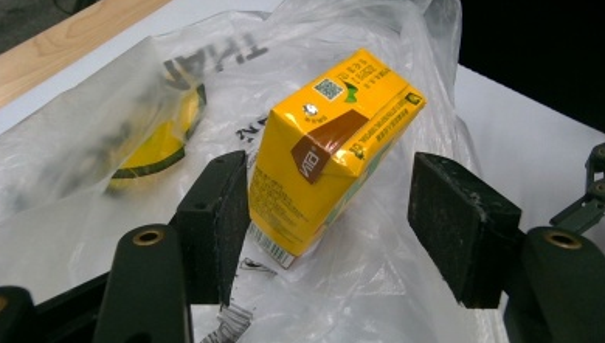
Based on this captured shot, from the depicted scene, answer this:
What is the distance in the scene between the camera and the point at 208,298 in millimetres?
76

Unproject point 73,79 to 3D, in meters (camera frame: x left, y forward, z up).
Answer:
(0.165, 0.238, 0.066)

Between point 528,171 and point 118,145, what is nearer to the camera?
point 118,145

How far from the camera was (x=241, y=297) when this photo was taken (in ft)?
0.602

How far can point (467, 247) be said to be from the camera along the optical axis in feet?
0.248

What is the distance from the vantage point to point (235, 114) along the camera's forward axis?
0.250 metres

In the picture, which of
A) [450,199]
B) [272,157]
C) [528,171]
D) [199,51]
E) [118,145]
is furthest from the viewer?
[528,171]

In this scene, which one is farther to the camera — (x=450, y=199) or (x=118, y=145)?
(x=118, y=145)

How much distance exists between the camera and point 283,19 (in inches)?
10.53

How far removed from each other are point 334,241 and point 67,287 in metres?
0.148

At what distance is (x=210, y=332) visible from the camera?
17.0cm

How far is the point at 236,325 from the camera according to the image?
6.93 inches

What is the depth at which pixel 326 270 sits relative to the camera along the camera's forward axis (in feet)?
0.673

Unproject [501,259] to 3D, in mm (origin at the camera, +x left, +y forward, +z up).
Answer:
(-43, 73, -19)

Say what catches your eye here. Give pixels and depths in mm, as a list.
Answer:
- carton (332, 149): 118 mm
- bag (371, 295): 204 mm

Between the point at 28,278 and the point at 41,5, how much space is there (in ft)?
4.848

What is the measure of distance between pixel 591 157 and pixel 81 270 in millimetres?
290

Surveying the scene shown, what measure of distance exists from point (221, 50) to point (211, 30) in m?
0.016
